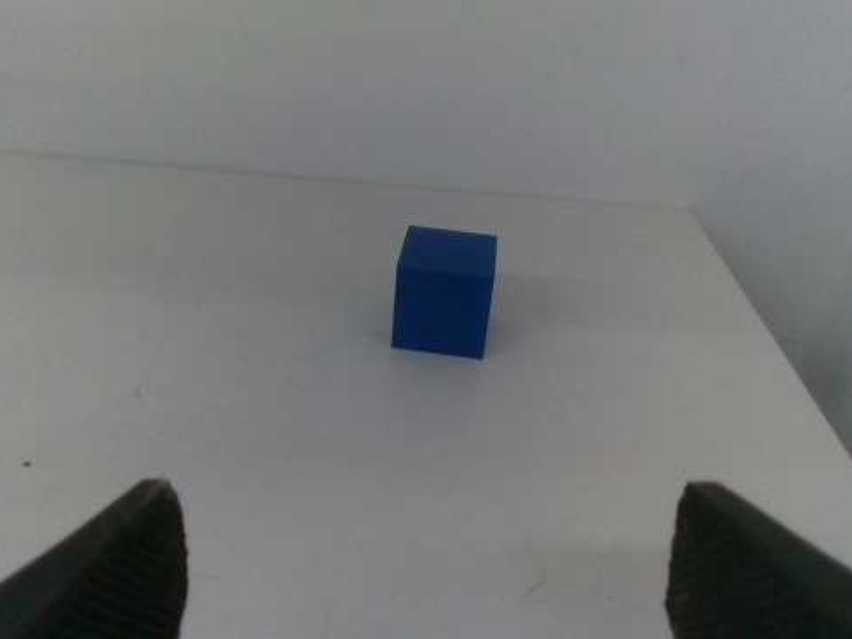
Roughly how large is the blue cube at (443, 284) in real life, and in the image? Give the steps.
Physical size ≈ 7.1 cm
Endpoints: (435, 352), (451, 231)
Size in the image = √((451 - 435)² + (352 - 231)²) = 122 px
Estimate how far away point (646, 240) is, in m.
0.593
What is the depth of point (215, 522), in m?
0.320
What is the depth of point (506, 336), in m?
0.460
